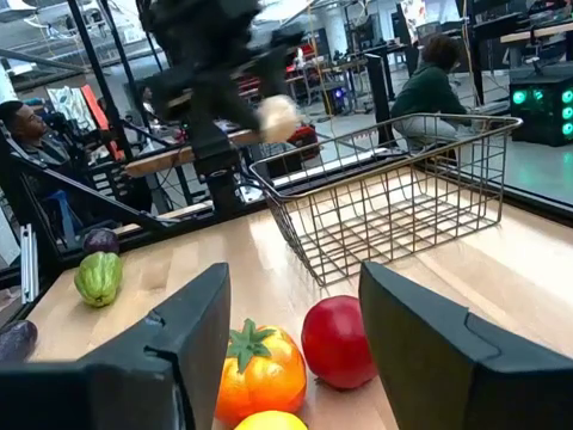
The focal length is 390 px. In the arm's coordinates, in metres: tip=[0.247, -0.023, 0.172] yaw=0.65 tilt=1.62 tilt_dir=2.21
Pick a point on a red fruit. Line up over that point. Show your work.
Red fruit: pixel (333, 339)
Going straight down, the gripper lands: below the picture
Error right in the picture ≈ 0.013 m
Error up in the picture ≈ 0.150 m
Picture right, in the arm's axes = (cos(yaw), sin(yaw)) = (cos(0.65), sin(0.65)) = (0.796, 0.605)
Picture up, in the arm's axes = (-sin(yaw), cos(yaw)) = (-0.605, 0.796)
Move = error right * picture right + error up * picture up = 0.013 * (0.796, 0.605) + 0.150 * (-0.605, 0.796) = (-0.080, 0.127) m
New position = tip + move = (0.247, -0.023) + (-0.080, 0.127) = (0.167, 0.104) m
Length of the move = sqrt((-0.080)^2 + 0.127^2) = 0.150 m
Lined up to begin with (within 0.02 m)? 0.150 >= 0.02, so no
